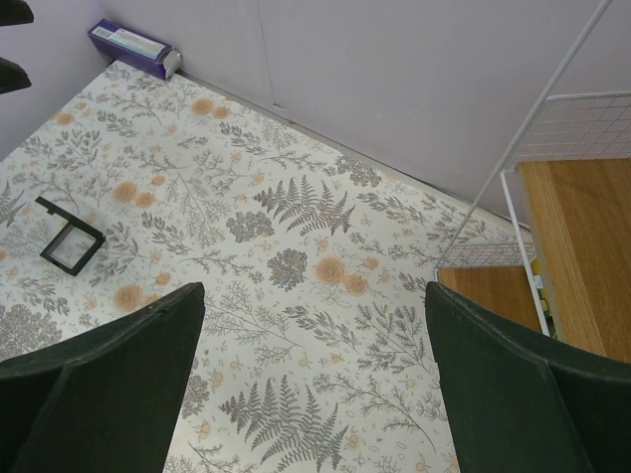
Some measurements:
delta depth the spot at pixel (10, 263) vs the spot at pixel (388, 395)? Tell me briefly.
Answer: The spot at pixel (10, 263) is farther by 11.7 cm.
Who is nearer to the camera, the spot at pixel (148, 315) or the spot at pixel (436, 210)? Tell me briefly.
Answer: The closer one is the spot at pixel (148, 315).
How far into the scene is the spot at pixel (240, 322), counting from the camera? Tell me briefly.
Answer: 51.7 cm from the camera.
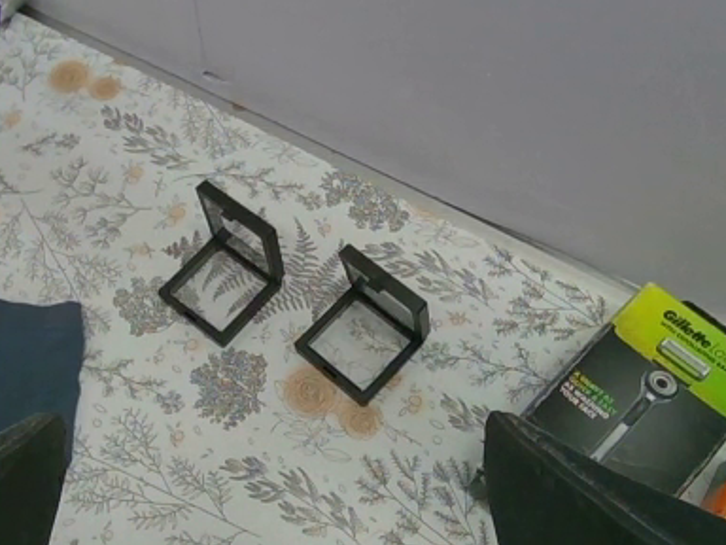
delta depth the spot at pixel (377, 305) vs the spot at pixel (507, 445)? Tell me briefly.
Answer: The spot at pixel (377, 305) is farther by 41.0 cm.
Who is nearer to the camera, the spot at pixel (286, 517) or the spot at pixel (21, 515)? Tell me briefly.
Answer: The closer one is the spot at pixel (21, 515).
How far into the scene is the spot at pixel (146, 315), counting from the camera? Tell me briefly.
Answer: 55.7 cm from the camera.
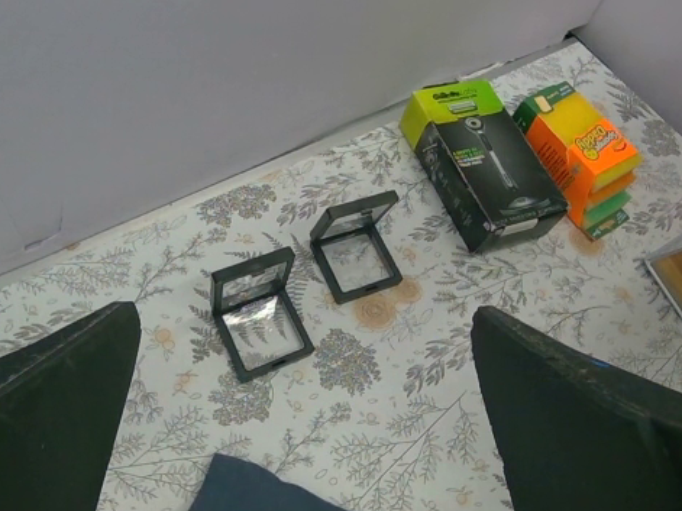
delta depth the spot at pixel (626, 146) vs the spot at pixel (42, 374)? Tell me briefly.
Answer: The spot at pixel (626, 146) is farther by 43.4 cm.
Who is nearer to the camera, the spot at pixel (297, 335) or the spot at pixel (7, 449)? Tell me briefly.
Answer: The closer one is the spot at pixel (7, 449).
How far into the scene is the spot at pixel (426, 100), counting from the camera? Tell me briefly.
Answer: 52.9 cm from the camera.
